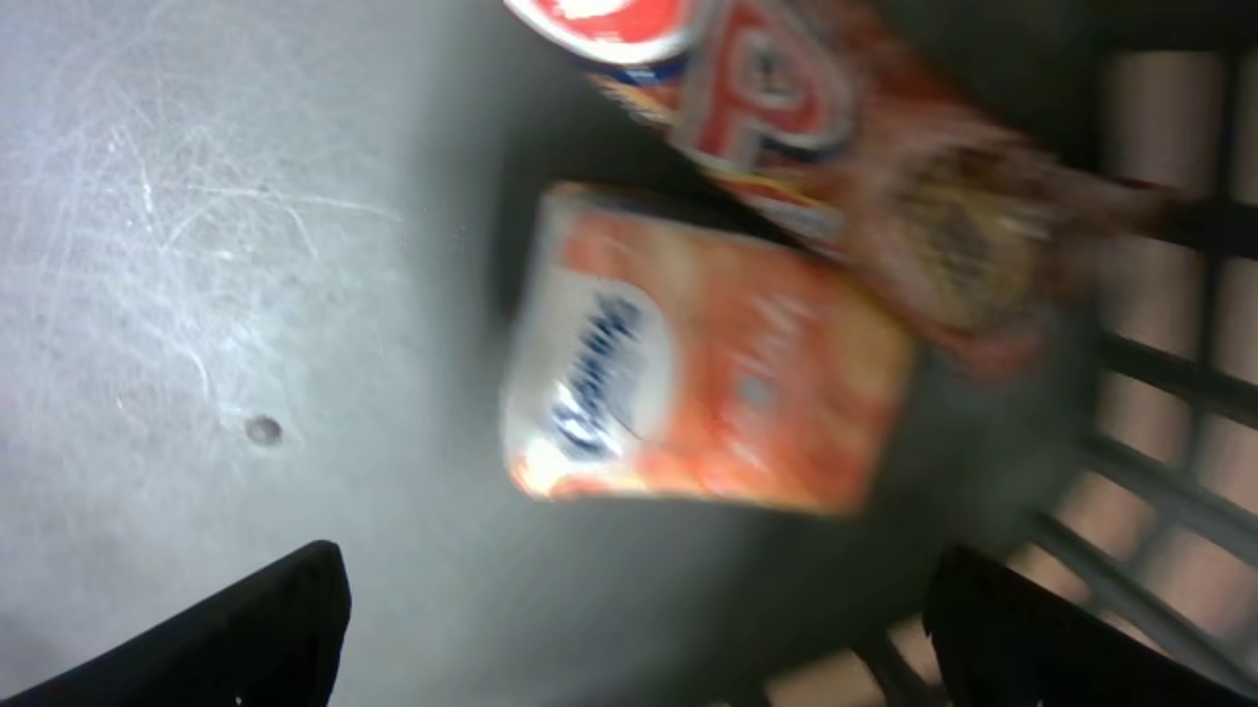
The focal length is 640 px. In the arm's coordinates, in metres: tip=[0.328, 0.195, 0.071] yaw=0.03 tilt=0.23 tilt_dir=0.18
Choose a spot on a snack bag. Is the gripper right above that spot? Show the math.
Snack bag: at (710, 372)
Spot straight below the gripper: (599, 487)
Offset right in the picture ~ 0.021 m
Offset up in the picture ~ 0.020 m
Picture right, in the arm's axes = (cos(yaw), sin(yaw)) = (cos(0.03), sin(0.03)) = (1.000, 0.030)
Picture up, in the arm's axes = (-sin(yaw), cos(yaw)) = (-0.030, 1.000)
Move = offset right * picture right + offset up * picture up = 0.021 * (1.000, 0.030) + 0.020 * (-0.030, 1.000) = (0.020, 0.021) m
New position = tip + move = (0.328, 0.195) + (0.020, 0.021) = (0.348, 0.216) m
Length of the move = sqrt(0.020**2 + 0.021**2) = 0.029 m
Lined up (within 0.02 m)? 0.029 >= 0.02, so no
